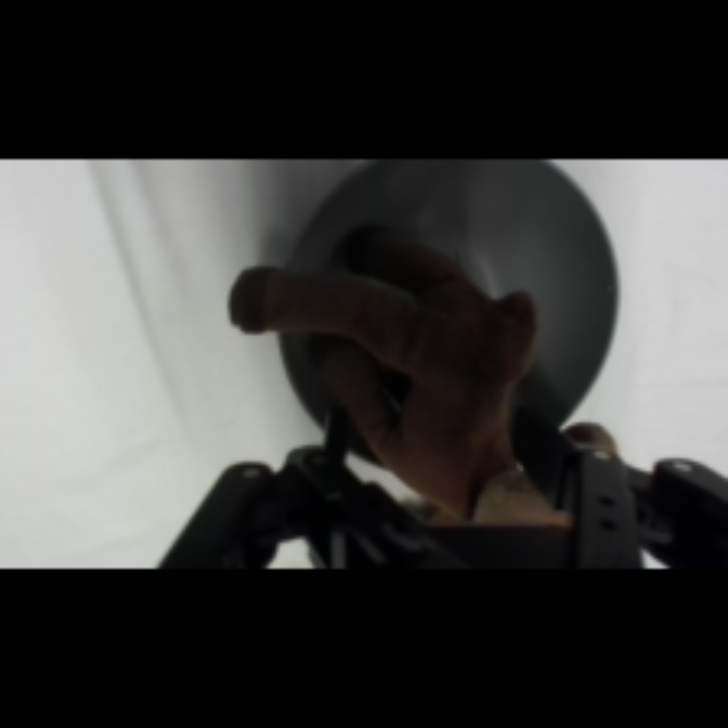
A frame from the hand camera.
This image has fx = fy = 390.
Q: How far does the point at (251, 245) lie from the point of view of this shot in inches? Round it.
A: 10 inches
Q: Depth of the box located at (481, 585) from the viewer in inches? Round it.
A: not in view
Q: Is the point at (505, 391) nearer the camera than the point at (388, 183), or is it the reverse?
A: the point at (505, 391)
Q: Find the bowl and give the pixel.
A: (560, 268)
